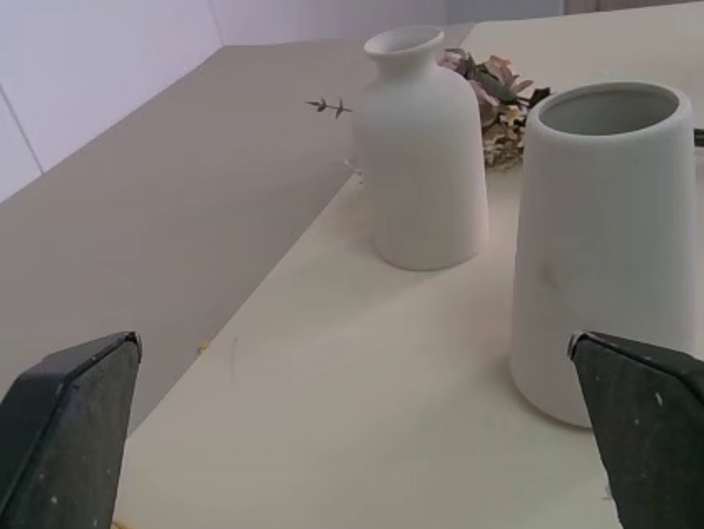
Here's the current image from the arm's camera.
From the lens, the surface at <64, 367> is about 0.078 m away.
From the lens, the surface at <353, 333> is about 0.385 m away.
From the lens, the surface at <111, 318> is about 0.447 m away.
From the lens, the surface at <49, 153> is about 0.721 m away.
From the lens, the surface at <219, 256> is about 0.489 m away.
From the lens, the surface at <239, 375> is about 0.375 m away.
